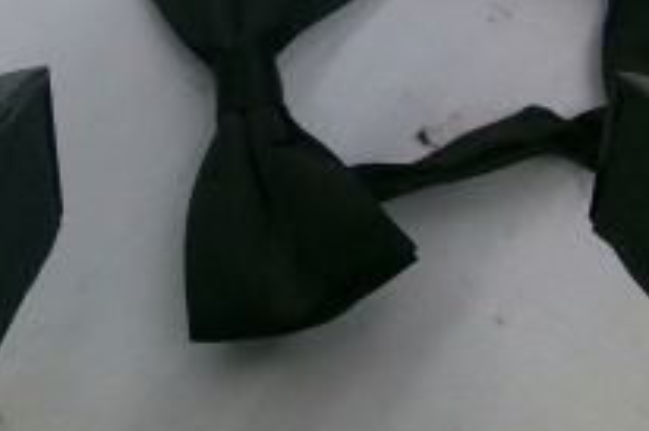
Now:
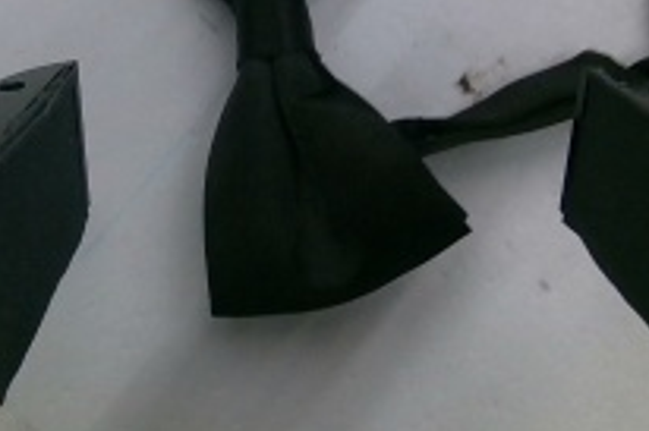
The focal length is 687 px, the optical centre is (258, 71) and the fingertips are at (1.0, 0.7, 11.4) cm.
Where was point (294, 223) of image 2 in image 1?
[263, 256]
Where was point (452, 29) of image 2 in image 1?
[411, 89]
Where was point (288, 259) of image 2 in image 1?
[257, 288]
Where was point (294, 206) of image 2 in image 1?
[263, 240]
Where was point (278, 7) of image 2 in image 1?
[252, 68]
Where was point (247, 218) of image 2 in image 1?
[222, 251]
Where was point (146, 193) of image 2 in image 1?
[136, 234]
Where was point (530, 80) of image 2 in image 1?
[480, 131]
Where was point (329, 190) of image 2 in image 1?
[293, 225]
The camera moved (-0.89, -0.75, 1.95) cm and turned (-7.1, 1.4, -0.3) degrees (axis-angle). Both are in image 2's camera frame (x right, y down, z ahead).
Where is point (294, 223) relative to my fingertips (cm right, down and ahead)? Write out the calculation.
Match in image 1: (263, 256)
Lens distortion: small
With the camera's turn undone = (263, 256) rotated by (7.1, -1.4, 0.3) degrees = (246, 167)
Shift in y = 167 − 223 = -56 px
Pixels from centre = 167 − 71 = 96 px
Depth = (focal length × move down − pixels from centre × move ahead) ÷ shift = (687 × (-0.75) − 96 × 1.95) ÷ (-56) = (-515.25 − 187.2) ÷ (-56) = -702.45 ÷ (-56) = 12.5 cm
Right of the camera = (x − centre x) × depth ÷ focal length = (294 − 258) × 12.5 ÷ 687 = 0.7 cm
Down from the camera = (y − centre y) × depth ÷ focal length = (223 − 71) × 12.5 ÷ 687 = 2.8 cm
Offset = (right, down, depth) − fingertips = (0.7, 2.8, 12.5) − (1.0, 0.7, 11.4) = (-0.3, 2.1, 1.1) cm
If I closed now, would that point be between the fingertips? no
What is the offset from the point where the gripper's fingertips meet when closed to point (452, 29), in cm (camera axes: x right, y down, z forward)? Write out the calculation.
Match in image 1: (411, 89)
Lens distortion: small
With the camera's turn undone = (411, 89) rotated by (7.1, -1.4, 0.3) degrees = (394, 5)
Shift in x = 394 − 452 = -58 px
Pixels from centre = 394 − 258 = 136 px
Depth = (focal length × move right − pixels from centre × move ahead) ÷ shift = (687 × (-0.89) − 136 × 1.95) ÷ (-58) = (-611.43 − 265.2) ÷ (-58) = -876.63 ÷ (-58) = 15.1 cm
Right of the camera = (x − centre x) × depth ÷ focal length = (452 − 258) × 15.1 ÷ 687 = 4.3 cm
Down from the camera = (y − centre y) × depth ÷ focal length = (29 − 71) × 15.1 ÷ 687 = -0.9 cm
Offset = (right, down, depth) − fingertips = (4.3, -0.9, 15.1) − (1.0, 0.7, 11.4) = (3.3, -1.6, 3.7) cm
If I closed now, would that point be between the fingertips? no
